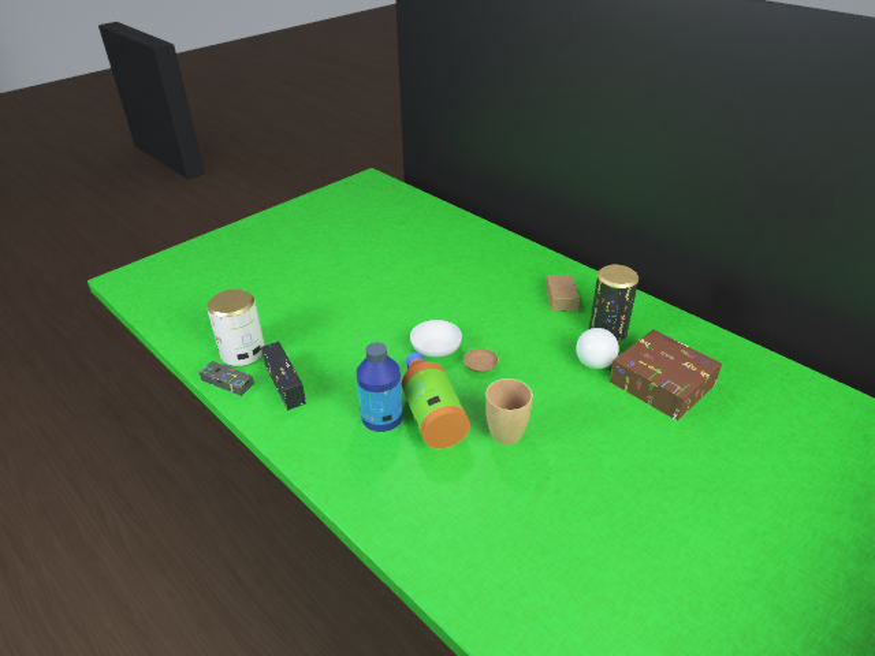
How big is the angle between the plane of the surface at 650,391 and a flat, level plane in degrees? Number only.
90
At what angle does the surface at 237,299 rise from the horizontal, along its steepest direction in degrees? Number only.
0
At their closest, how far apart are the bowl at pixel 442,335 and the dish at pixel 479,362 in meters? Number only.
0.017
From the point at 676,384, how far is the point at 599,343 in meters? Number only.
0.129
